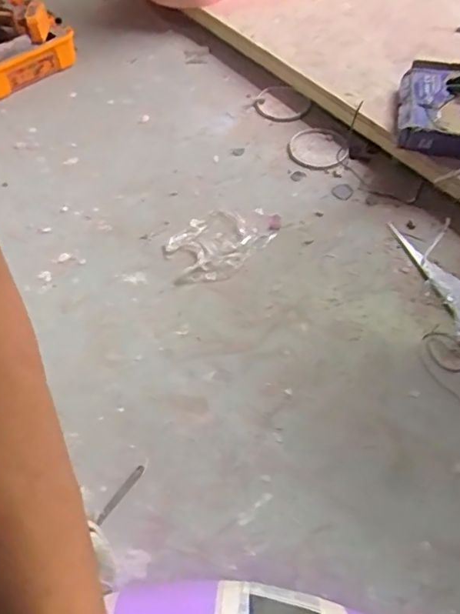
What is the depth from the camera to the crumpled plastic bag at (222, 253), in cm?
121.7
